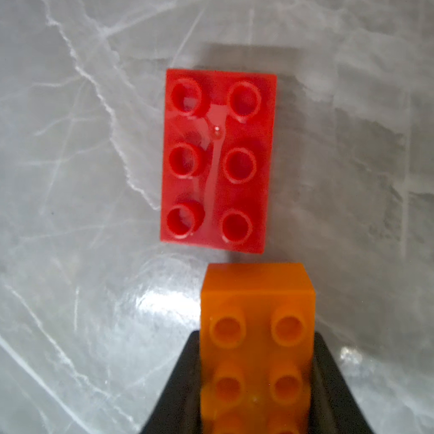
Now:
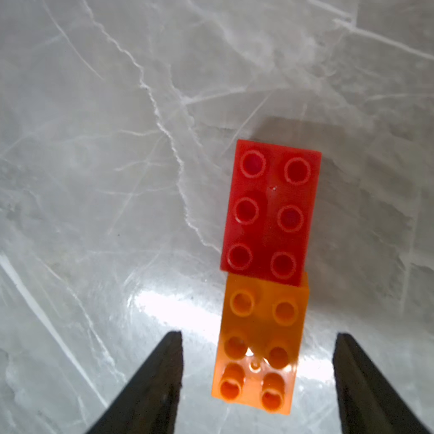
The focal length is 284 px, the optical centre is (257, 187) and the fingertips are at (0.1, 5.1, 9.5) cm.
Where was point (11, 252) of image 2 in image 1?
out of view
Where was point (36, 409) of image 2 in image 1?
out of view
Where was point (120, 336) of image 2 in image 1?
[74, 332]
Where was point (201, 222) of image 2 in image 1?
[147, 182]
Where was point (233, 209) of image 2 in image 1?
[167, 161]
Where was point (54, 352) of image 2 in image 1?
[4, 362]
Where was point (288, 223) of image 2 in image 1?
[237, 171]
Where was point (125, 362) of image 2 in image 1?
[85, 362]
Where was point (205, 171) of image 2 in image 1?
[141, 117]
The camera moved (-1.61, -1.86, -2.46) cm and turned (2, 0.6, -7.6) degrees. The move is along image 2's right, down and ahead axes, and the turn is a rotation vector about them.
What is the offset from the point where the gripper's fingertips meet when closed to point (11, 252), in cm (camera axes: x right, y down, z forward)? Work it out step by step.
In image 1: out of view, so can't triangulate
Depth by eye ≈ 14.1 cm
Right of the camera ≈ -12.3 cm
Down from the camera ≈ 3.0 cm
Offset = (right, down, depth) − fingertips = (-12.3, 3.0, 14.1) − (0.1, 5.1, 9.5) = (-12.4, -2.1, 4.6) cm
Is that point where the fingertips would close? no
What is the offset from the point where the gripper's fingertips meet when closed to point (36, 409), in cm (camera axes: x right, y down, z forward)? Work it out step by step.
In image 1: out of view, so can't triangulate
Depth by eye ≈ 14.5 cm
Right of the camera ≈ -11.3 cm
Down from the camera ≈ 10.6 cm
Offset = (right, down, depth) − fingertips = (-11.3, 10.6, 14.5) − (0.1, 5.1, 9.5) = (-11.4, 5.5, 5.0) cm
Is that point where the fingertips would close? no
